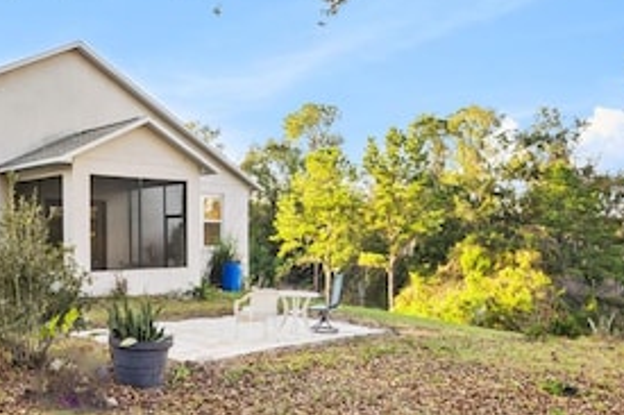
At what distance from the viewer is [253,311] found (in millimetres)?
10274

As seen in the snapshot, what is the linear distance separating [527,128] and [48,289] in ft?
79.4

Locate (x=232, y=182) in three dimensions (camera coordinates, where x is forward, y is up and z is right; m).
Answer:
(18.19, 0.65, -2.28)

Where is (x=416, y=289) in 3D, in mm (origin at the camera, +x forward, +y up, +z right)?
(24247, -3038, 3679)

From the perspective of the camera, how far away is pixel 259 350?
348 inches

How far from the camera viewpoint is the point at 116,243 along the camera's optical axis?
1881 cm

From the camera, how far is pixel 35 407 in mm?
5672

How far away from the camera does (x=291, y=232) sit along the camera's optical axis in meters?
23.7

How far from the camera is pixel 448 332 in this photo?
40.0 feet

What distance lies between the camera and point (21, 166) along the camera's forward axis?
1393 centimetres

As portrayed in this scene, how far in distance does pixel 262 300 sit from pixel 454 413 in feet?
14.6

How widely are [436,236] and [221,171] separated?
1139 cm

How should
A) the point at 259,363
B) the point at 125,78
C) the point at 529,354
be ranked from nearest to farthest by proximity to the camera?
the point at 259,363, the point at 529,354, the point at 125,78

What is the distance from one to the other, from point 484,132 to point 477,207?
3.45 m

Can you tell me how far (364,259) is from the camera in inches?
925

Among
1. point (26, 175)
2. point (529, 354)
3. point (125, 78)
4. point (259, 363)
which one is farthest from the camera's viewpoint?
point (125, 78)

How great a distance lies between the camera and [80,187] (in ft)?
44.2

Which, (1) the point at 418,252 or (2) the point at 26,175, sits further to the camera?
(1) the point at 418,252

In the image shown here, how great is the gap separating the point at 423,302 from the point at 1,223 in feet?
61.0

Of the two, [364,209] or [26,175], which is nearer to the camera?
[26,175]

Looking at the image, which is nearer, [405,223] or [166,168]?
[166,168]

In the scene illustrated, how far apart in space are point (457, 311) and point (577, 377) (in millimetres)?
12466

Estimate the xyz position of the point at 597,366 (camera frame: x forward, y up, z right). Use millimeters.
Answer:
(9197, -2173, 3798)
